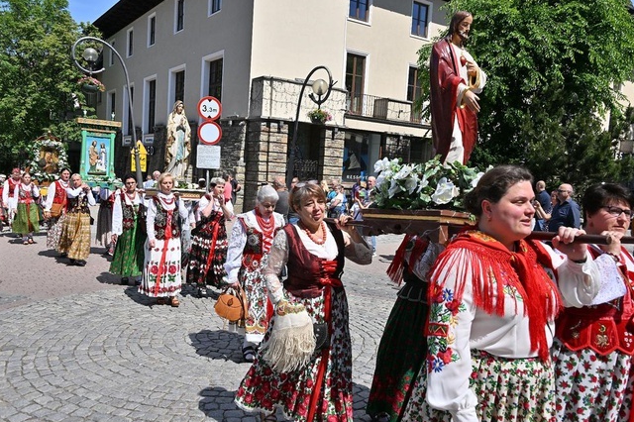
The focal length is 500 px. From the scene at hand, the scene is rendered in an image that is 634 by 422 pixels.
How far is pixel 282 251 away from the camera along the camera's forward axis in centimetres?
340

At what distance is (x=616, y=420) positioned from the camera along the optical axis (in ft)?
8.60

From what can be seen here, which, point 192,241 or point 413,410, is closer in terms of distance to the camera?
point 413,410

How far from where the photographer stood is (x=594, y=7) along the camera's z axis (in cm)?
1738

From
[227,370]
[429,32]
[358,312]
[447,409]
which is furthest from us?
[429,32]

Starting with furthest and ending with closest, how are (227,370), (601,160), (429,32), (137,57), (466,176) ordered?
(137,57), (429,32), (601,160), (227,370), (466,176)

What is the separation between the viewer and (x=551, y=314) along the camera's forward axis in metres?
2.28

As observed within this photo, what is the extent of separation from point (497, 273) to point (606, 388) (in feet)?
3.49

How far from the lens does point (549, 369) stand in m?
2.24

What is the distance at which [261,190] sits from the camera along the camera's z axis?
5.61 metres

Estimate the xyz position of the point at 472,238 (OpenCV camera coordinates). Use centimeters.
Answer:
(68, 12, 222)

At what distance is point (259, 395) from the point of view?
135 inches

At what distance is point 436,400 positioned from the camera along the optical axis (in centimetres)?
205

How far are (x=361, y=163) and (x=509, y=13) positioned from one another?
8.88 metres

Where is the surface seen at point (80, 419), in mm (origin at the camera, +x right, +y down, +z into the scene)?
(-1787, 1577, 3809)

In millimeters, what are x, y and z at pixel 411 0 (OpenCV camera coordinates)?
(4511, -10041, 24056)

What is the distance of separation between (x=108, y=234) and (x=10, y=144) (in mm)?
25557

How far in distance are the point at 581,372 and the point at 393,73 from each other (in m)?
22.7

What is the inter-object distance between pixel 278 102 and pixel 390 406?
17.3 meters

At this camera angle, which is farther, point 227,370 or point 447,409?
point 227,370

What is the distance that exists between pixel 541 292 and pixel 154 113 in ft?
94.5

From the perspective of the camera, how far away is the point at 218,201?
7.80 metres

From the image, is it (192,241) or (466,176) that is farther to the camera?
(192,241)
